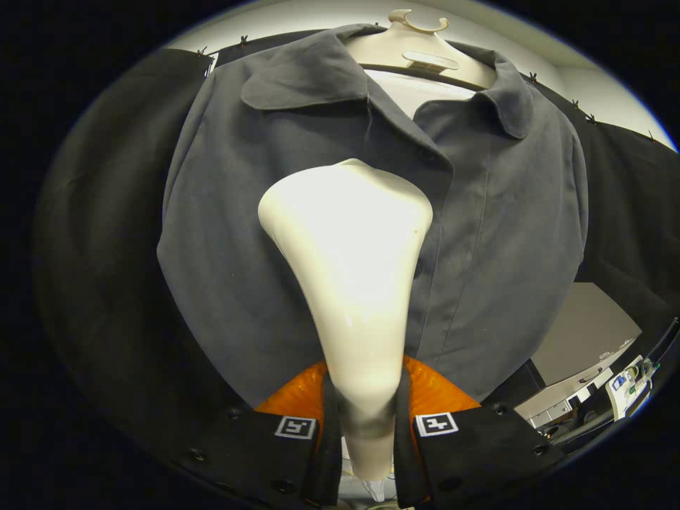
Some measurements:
Based on this photo, what's the distance between the garment steamer at <350, 283> and the shirt at <493, 227> (mm)?
I get 142 millimeters.
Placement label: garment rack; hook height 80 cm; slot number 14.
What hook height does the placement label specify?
The label specifies a hook height of 80 cm.
From the camera, how far is the shirt at <493, 227> (mm)?
Depth: 158 millimeters.
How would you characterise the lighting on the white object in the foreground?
It is brightly lit, with its upper part appearing nearly overexposed.
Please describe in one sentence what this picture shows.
A gripper holds a white handheld device with a flared head in front of a dark grey collared garment on a hanger, with black fabric hanging behind it.
Tell me the distance between the button placket at <452, 234> and the spot at pixel <186, 260>. Answer in mm.
Estimated: 220 millimeters.
Does the button placket at <452, 234> lie farther from the camera than the garment steamer at <350, 283>?
yes
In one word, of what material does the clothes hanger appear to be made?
Plastic
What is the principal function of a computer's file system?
Organising and storing files
